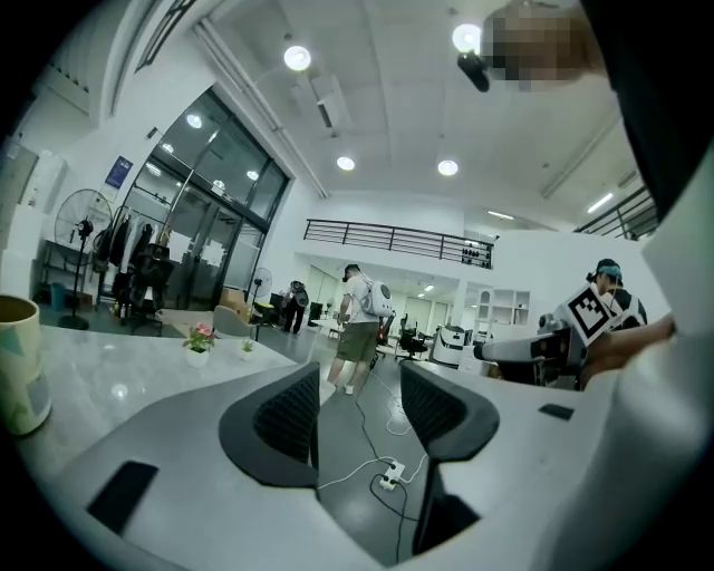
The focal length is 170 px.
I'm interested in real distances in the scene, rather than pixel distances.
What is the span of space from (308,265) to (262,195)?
3.14 metres

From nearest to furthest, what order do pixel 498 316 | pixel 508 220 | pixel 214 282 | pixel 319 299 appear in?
pixel 498 316, pixel 214 282, pixel 508 220, pixel 319 299

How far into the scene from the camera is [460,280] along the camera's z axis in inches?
169.06

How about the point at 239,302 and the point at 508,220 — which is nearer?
the point at 239,302

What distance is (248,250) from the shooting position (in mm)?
4122

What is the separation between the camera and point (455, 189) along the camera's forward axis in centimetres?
463.1

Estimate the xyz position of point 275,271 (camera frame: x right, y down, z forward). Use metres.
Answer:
(-2.684, -0.353, 4.831)

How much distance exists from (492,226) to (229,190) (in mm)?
8573

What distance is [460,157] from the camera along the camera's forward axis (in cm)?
365.0

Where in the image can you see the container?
(18, 379)

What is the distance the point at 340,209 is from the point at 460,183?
4.10 m

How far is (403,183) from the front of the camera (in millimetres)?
5090

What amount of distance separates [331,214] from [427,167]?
355.8cm

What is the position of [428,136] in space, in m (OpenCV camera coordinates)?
(1.727, -3.817, 3.390)

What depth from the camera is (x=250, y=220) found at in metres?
3.89

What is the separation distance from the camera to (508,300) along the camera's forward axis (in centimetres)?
244.3

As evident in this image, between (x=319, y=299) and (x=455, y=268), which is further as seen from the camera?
(x=319, y=299)

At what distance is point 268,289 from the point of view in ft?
14.14
